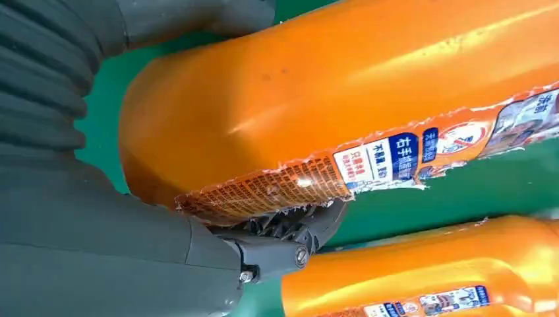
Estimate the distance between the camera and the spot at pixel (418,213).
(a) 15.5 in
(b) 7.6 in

(b) 7.6 in

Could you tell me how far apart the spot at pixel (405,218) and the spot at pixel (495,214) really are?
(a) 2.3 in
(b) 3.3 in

(a) 2.3 in

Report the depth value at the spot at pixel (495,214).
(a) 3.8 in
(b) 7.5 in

(b) 7.5 in

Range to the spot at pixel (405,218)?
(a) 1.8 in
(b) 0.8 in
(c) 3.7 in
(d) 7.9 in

(d) 7.9 in

